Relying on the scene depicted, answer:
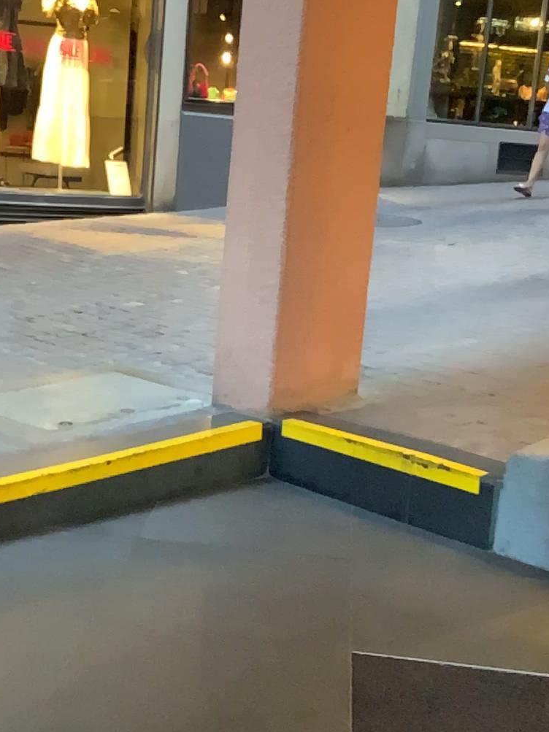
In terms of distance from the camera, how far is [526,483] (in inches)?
130

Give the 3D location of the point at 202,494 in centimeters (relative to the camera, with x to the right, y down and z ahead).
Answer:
(-22, 40, 364)

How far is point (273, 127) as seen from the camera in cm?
386

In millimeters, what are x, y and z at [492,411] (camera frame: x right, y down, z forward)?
(734, 157, 3997)

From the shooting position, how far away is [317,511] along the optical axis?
361 centimetres

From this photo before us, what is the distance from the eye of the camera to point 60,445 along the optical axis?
11.7 feet

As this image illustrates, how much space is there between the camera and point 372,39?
12.6 feet

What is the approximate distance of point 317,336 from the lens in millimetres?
4031

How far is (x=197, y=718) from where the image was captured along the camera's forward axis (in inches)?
88.9

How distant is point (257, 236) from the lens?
157 inches

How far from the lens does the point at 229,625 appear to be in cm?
271

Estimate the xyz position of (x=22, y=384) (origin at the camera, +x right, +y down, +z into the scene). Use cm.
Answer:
(-92, 7, 421)
